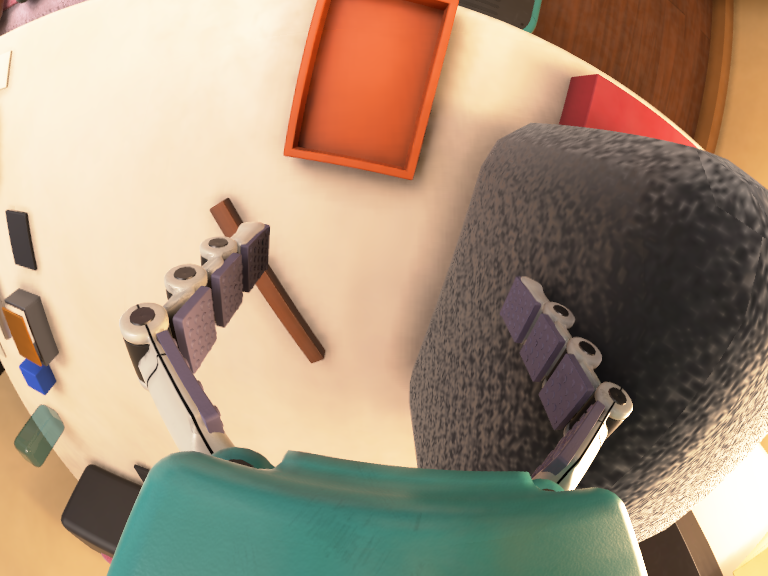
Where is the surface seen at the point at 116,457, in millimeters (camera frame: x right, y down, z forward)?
(-690, 437, 576)

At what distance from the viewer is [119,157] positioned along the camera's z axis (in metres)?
0.28

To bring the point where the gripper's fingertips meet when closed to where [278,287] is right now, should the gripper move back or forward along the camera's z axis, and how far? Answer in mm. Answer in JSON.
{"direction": "forward", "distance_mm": 203}

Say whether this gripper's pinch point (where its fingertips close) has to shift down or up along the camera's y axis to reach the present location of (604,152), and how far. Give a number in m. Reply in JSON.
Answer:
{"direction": "up", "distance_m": 0.058}

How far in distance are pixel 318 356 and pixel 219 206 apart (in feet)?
0.69

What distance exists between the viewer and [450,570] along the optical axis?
0.099 ft

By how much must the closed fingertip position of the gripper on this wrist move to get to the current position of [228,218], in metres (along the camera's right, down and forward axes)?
(-0.163, -0.063, 0.158)

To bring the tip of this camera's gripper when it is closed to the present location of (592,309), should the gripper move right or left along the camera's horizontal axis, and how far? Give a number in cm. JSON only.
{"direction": "right", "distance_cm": 7.9}

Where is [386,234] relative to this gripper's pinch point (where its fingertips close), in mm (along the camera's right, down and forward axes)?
(-2, -48, 193)

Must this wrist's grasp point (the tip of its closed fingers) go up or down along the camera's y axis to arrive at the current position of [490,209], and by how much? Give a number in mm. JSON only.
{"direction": "up", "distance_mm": 50}

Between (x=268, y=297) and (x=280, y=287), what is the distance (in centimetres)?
1.8

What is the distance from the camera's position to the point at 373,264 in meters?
0.36

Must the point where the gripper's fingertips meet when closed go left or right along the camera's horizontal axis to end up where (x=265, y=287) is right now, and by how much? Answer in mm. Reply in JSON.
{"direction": "left", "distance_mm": 134}

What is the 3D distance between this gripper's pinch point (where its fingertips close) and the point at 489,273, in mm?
94

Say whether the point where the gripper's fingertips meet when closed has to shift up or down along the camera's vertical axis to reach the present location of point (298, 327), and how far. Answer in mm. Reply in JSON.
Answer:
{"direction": "down", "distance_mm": 54}

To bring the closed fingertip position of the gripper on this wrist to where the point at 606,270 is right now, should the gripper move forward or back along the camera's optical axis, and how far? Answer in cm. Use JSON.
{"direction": "back", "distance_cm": 4.1}

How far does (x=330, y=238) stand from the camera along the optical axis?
1.122 feet

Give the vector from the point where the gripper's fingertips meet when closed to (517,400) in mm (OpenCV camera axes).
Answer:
(63, 65, 3)

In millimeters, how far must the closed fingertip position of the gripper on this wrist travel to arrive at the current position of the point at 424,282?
225

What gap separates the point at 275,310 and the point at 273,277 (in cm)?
3.8
